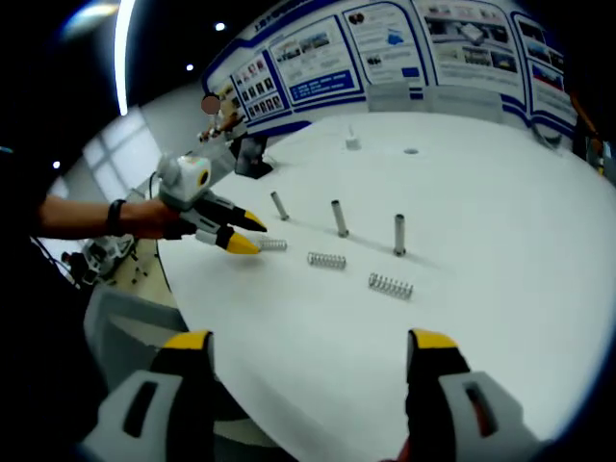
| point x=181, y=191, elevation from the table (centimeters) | 15.5 |
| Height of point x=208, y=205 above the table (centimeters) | 10.2 |
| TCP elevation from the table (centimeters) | 7.6 |
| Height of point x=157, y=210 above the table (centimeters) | 15.0 |
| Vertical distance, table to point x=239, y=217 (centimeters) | 5.8 |
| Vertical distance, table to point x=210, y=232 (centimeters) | 8.4 |
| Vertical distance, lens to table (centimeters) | 20.1 |
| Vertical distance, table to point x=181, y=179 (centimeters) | 16.9 |
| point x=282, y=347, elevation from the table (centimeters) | 0.0 |
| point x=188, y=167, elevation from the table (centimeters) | 17.6 |
